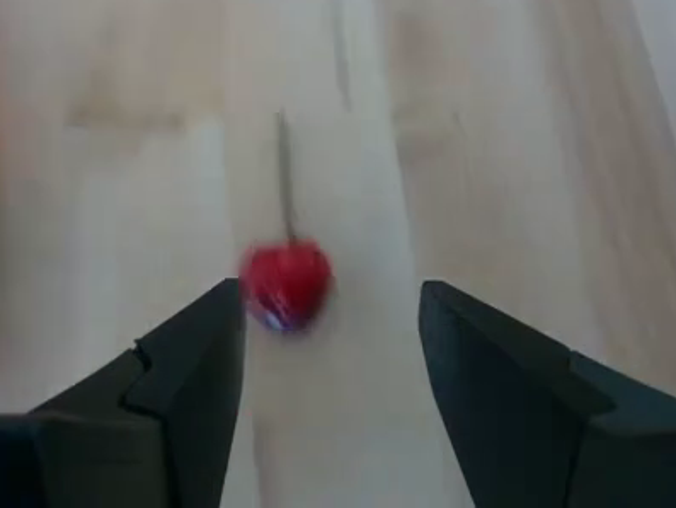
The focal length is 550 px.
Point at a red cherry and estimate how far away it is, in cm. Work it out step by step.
Location: (285, 271)
Endpoints: (279, 247), (296, 329)
Apparent size = √((296 − 279)² + (329 − 247)²) = 84 px
True size ≈ 1.9 cm
Distance = focal length × true size ÷ apparent size = 550 × 1.9 ÷ 84 = 12.4 cm
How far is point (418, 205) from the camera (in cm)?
14.7
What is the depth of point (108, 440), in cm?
4.3
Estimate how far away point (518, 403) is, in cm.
7.1
